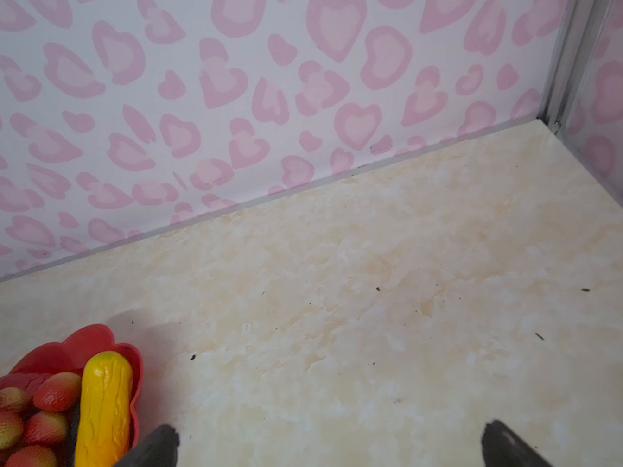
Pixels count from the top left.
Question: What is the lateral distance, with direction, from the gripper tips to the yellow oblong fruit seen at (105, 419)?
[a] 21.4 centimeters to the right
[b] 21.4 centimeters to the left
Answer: [b] 21.4 centimeters to the left

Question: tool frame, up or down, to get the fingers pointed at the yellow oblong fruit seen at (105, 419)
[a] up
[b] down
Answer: [b] down

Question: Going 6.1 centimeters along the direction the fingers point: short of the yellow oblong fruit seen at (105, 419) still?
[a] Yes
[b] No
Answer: [a] Yes

